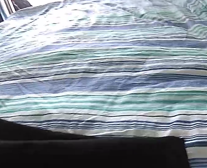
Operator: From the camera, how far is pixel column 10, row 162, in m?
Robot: Roughly 0.208 m
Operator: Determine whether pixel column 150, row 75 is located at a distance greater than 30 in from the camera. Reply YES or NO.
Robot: NO
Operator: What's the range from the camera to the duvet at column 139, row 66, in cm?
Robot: Roughly 41.6 cm
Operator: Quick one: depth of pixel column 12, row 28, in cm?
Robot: Roughly 107.8 cm
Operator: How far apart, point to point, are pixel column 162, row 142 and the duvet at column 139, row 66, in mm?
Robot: Roughly 247 mm
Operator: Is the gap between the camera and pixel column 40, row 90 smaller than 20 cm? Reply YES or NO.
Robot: NO
